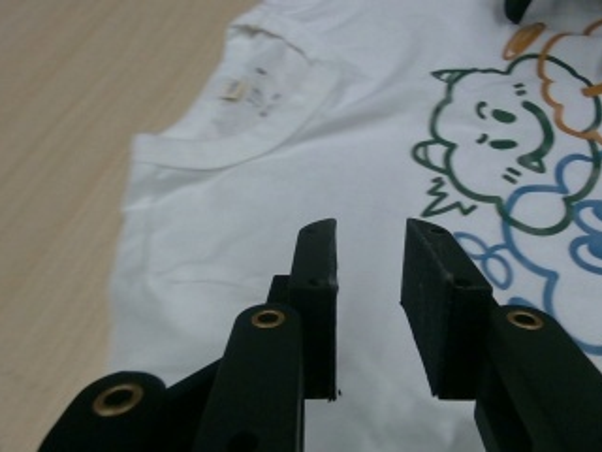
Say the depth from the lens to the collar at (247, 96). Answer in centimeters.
24.6
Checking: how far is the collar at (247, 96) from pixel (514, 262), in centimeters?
17.3
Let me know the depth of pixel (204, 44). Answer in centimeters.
27.9
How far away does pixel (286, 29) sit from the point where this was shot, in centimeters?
27.3
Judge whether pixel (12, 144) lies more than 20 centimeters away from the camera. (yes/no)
Yes
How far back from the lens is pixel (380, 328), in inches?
6.5
